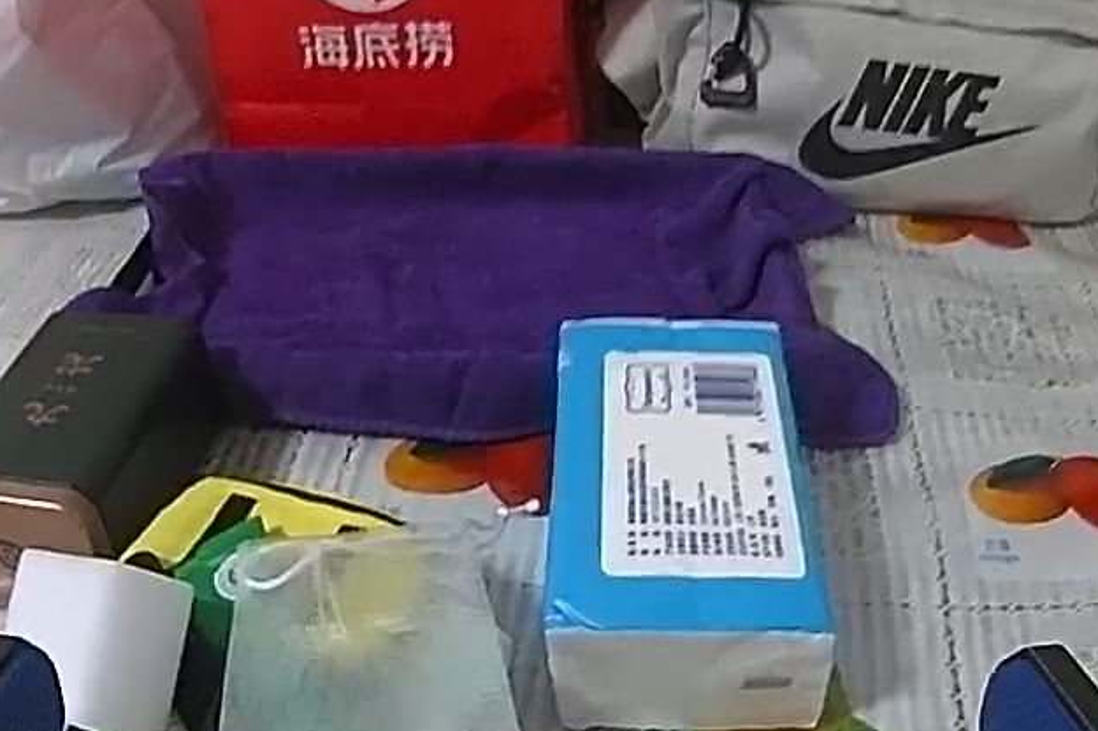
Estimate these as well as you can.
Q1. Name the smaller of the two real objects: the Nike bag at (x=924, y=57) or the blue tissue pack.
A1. blue tissue pack

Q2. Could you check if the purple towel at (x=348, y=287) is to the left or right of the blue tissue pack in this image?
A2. left

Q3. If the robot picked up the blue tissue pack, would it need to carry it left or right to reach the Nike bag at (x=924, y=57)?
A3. right

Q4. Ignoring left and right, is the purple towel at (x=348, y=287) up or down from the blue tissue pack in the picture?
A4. up

